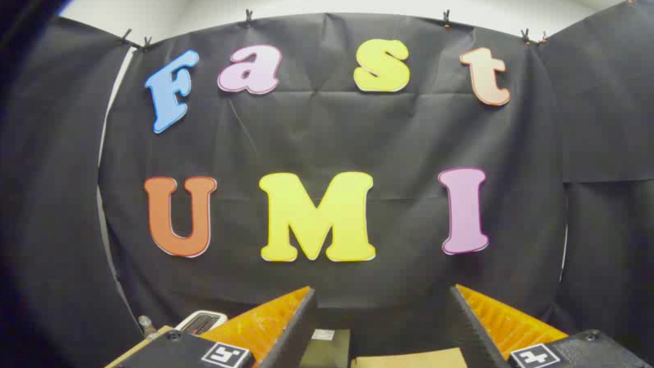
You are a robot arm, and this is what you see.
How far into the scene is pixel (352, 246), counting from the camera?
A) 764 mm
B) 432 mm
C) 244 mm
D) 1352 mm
A
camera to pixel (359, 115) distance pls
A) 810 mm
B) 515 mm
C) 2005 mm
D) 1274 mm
A
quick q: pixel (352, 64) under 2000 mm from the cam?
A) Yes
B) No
A
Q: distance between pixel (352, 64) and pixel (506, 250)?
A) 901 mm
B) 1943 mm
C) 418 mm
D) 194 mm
A
